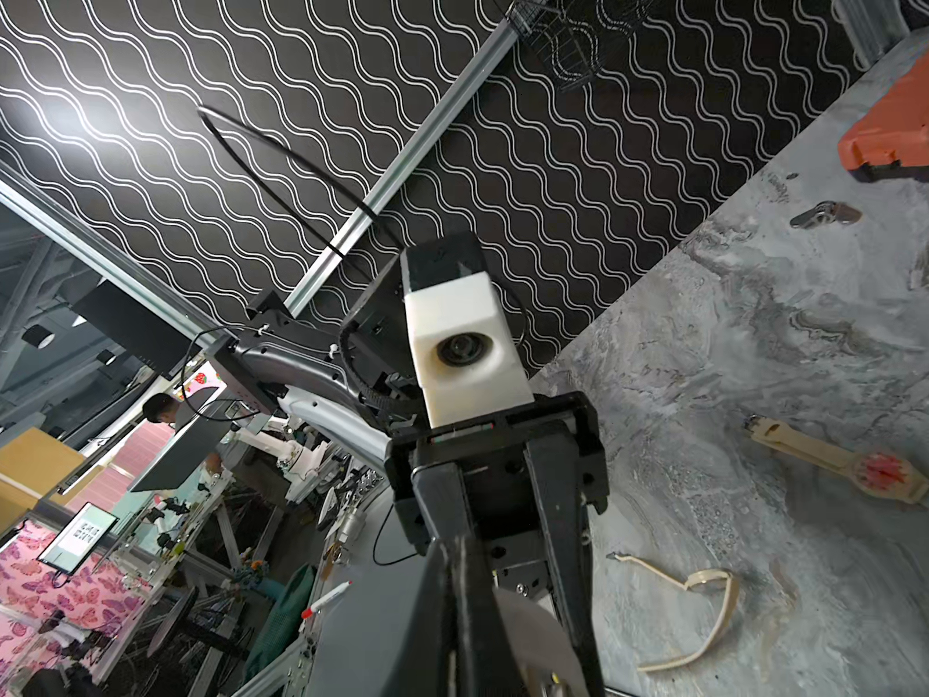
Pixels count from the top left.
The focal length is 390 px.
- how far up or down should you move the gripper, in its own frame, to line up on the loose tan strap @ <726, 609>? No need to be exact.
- 8 in down
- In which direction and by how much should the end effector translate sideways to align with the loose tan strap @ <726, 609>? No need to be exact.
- 8 in to the right
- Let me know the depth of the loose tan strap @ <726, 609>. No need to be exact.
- 11 in
